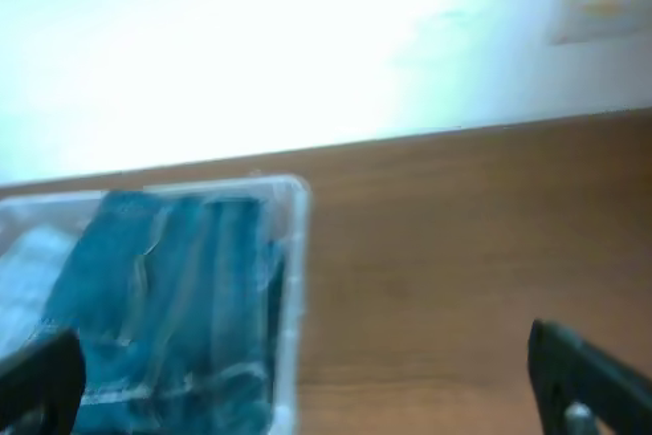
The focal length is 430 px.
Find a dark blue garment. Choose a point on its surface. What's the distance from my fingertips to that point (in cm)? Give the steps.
Where the fingertips would meet: at (286, 352), depth ≈ 9.5 cm
Dark blue garment: at (161, 296), depth ≈ 38.7 cm
Forward = object depth - fingertip depth = 38.7 - 9.5 = 29.2 cm
Right of the fingertips ≈ -11.4 cm
Down from the fingertips ≈ 5.7 cm
Distance = √(forward² + right² + down²) = √(29.2² + (-11.4)² + 5.7²) = 31.9 cm
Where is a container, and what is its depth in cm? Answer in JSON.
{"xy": [62, 210], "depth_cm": 51.8}
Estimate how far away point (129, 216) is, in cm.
43.7
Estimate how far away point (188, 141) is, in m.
0.734
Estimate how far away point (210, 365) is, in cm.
32.9
